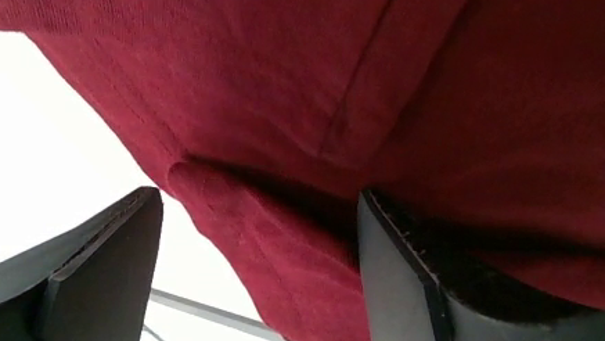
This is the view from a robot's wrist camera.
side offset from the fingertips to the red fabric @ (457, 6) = Right 1.3 inches
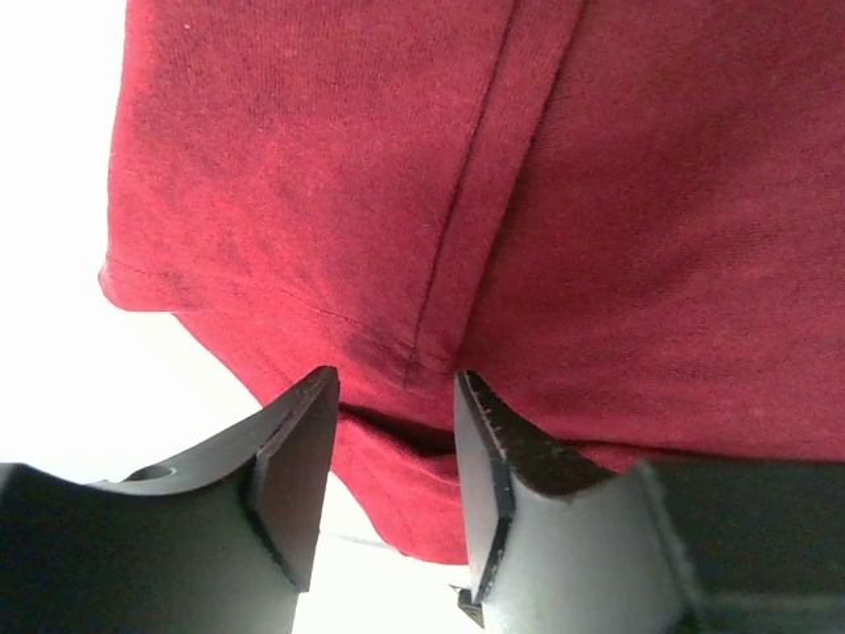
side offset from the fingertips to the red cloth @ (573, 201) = Right 1.3 inches
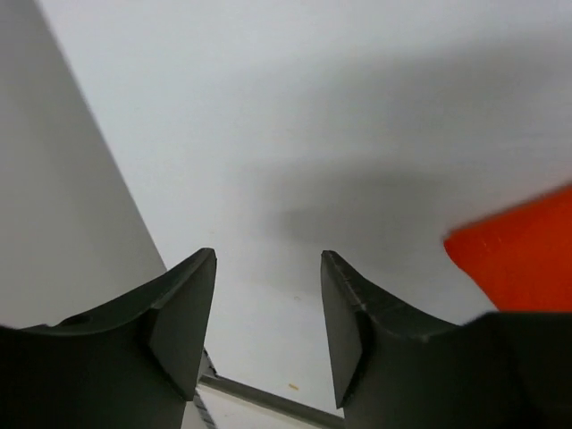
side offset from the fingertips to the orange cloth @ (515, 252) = Right 4.1 inches
